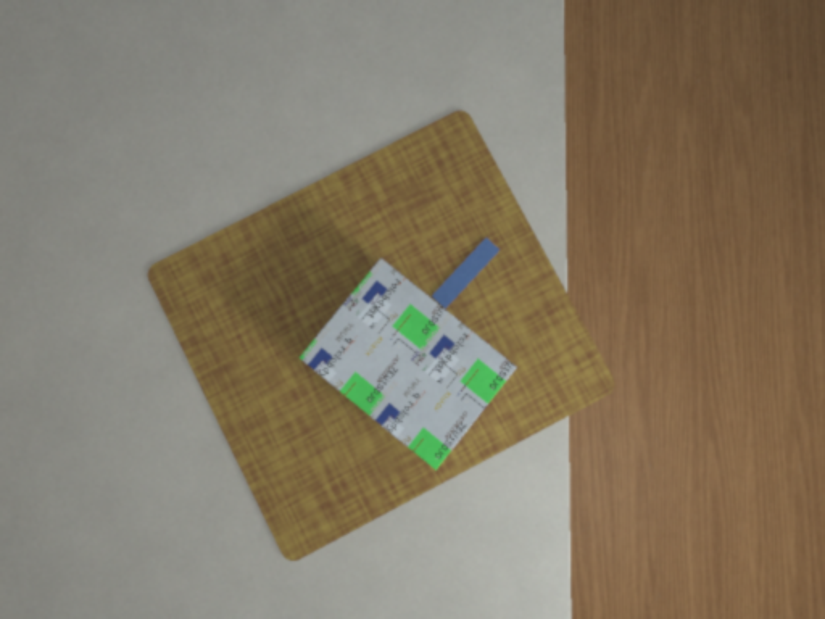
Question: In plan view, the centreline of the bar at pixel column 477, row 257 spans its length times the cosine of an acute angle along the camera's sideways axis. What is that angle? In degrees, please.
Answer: 47

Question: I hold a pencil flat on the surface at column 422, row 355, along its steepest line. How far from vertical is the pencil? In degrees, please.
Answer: 90

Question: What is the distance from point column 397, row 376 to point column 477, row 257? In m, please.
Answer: 0.16

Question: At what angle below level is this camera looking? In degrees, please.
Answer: 86

